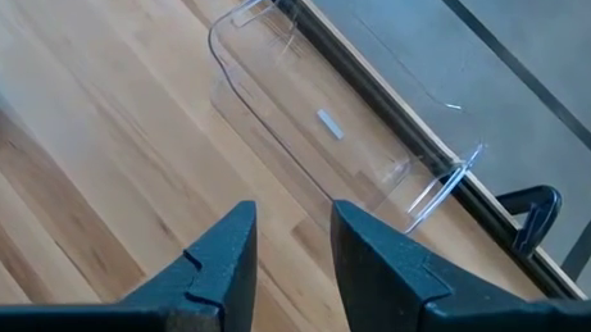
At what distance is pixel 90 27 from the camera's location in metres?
0.436

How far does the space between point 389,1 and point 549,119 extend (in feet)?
2.776

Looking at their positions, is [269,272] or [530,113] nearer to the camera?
[269,272]

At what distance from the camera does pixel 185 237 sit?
1.339 ft

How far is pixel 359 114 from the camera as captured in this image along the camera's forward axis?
20.01 inches

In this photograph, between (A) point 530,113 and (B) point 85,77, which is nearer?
(B) point 85,77

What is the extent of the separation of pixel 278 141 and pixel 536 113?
5.668 ft

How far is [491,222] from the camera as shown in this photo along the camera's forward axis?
0.513 meters

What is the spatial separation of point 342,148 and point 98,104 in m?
0.274

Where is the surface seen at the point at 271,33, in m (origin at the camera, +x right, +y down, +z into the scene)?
(-0.031, -0.163, 0.504)

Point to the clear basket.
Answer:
[335, 107]

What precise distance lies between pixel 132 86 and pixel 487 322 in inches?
17.51

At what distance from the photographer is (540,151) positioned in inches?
70.00

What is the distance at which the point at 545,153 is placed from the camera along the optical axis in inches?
70.27

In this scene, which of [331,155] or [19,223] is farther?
[331,155]

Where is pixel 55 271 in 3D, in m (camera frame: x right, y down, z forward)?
(-0.219, 0.096, 0.364)

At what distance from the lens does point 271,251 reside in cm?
43.1

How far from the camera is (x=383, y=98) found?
51.0 cm
